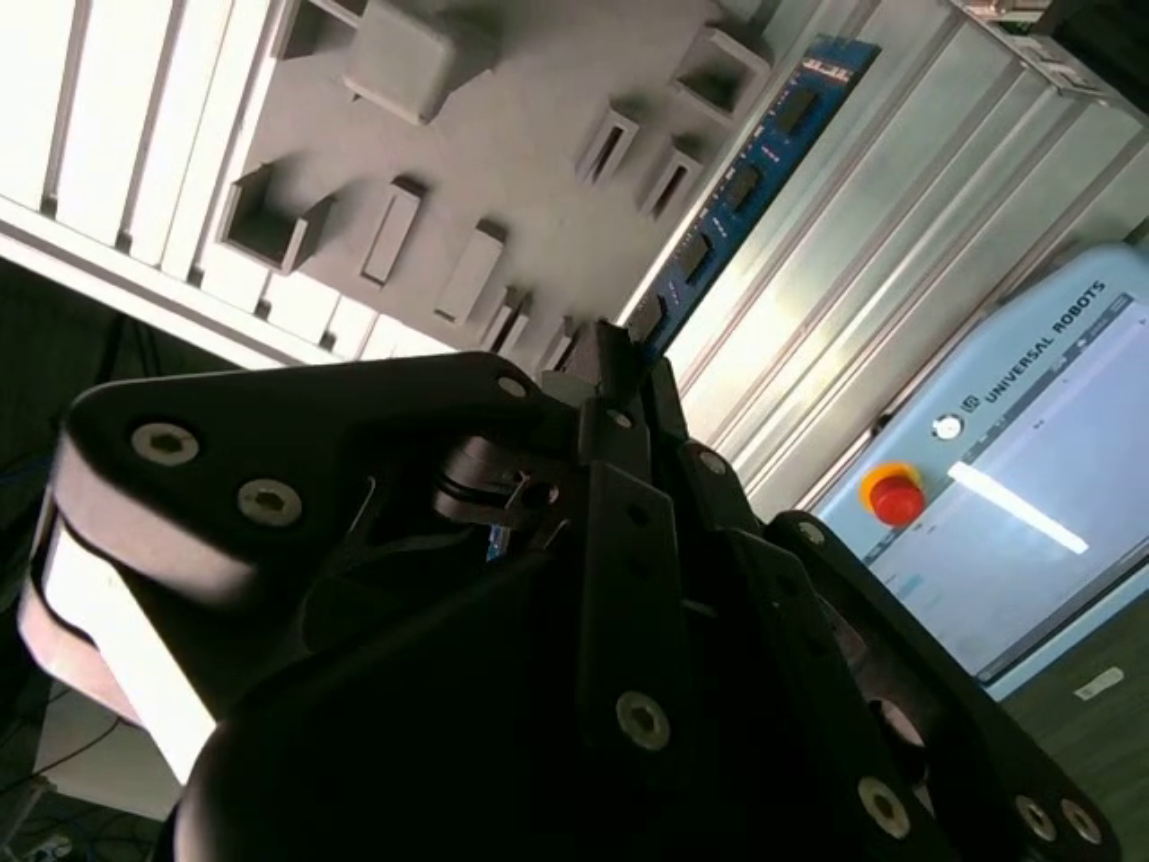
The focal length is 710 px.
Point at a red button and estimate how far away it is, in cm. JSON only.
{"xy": [894, 498], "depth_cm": 40.7}
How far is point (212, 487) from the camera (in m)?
0.072
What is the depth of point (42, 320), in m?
1.261
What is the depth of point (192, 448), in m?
0.076
